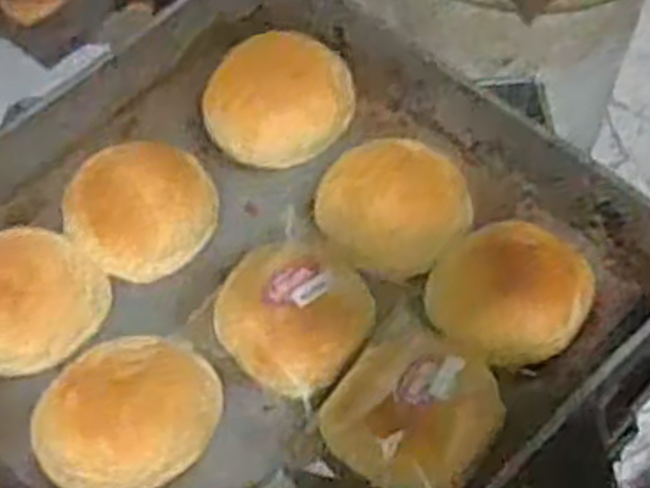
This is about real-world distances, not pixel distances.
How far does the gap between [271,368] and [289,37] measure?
0.247 m

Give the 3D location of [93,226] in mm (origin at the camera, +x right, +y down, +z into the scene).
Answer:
(-150, -11, 671)

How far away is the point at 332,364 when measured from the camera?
2.022 feet

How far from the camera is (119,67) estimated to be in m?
0.735

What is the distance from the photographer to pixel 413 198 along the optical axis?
2.152 ft

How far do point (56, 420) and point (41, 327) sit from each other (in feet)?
0.237

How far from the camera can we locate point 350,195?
0.665 m

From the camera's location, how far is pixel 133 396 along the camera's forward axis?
23.02 inches

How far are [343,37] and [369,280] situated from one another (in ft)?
0.672

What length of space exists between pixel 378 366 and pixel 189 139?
25.5cm

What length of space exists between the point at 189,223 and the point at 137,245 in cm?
3.7

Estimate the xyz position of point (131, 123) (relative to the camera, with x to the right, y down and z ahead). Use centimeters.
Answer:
(-13.9, -8.6, 75.1)

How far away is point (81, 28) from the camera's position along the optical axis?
4.191 ft

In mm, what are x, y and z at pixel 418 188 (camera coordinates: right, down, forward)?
(59, -35, 657)

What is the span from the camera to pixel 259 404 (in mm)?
634

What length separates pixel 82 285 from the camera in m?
0.644

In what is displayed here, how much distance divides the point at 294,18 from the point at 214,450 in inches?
12.75

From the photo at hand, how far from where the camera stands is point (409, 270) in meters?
0.655
